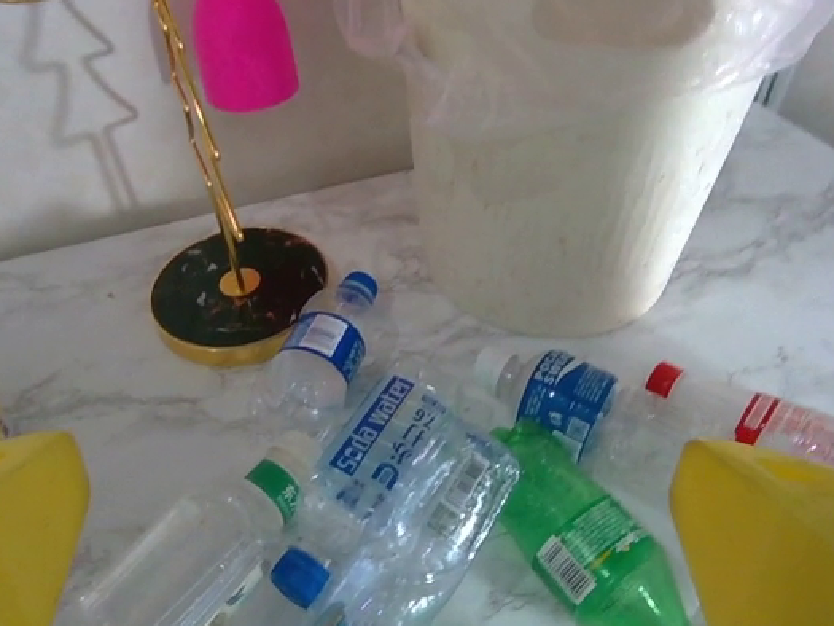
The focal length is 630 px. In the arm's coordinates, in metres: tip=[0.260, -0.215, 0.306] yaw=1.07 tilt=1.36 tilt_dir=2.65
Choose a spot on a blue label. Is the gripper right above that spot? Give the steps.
Blue label: pixel (322, 333)
Spot straight below the gripper: below the picture
Offset right in the picture ≈ -0.050 m
Offset up in the picture ≈ 0.249 m
Picture right, in the arm's axes = (cos(yaw), sin(yaw)) = (cos(1.07), sin(1.07)) = (0.480, 0.877)
Picture up, in the arm's axes = (-sin(yaw), cos(yaw)) = (-0.877, 0.480)
Move = offset right × picture right + offset up × picture up = -0.050 × (0.480, 0.877) + 0.249 × (-0.877, 0.480) = (-0.242, 0.076) m
Goal = tip + move = (0.260, -0.215) + (-0.242, 0.076) = (0.018, -0.139) m
Length of the move = √((-0.242)² + 0.076²) = 0.254 m
Lined up (within 0.02 m)? 0.254 ≥ 0.02, so no
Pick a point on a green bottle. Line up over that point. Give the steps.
Green bottle: pixel (588, 548)
Spot straight below the gripper: below the picture
Offset right in the picture ≈ 0.099 m
Offset up in the picture ≈ 0.095 m
Picture right, in the arm's axes = (cos(yaw), sin(yaw)) = (cos(1.07), sin(1.07)) = (0.480, 0.877)
Picture up, in the arm's axes = (-sin(yaw), cos(yaw)) = (-0.877, 0.480)
Move = offset right × picture right + offset up × picture up = 0.099 × (0.480, 0.877) + 0.095 × (-0.877, 0.480) = (-0.036, 0.132) m
Goal = tip + move = (0.260, -0.215) + (-0.036, 0.132) = (0.224, -0.083) m
Length of the move = √((-0.036)² + 0.132²) = 0.137 m
Lined up before the move (within 0.02 m)? 0.137 ≥ 0.02, so no
